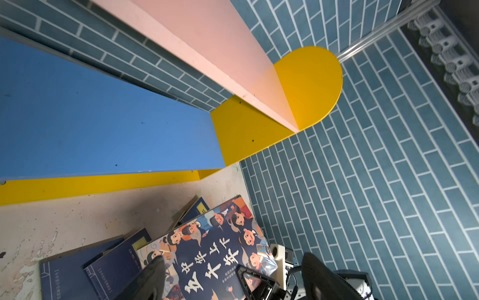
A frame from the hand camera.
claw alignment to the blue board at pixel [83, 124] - 25.2 cm left, 1.6 cm up
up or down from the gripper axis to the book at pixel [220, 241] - down
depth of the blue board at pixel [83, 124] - 28.9 cm
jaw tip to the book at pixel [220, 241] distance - 25.5 cm
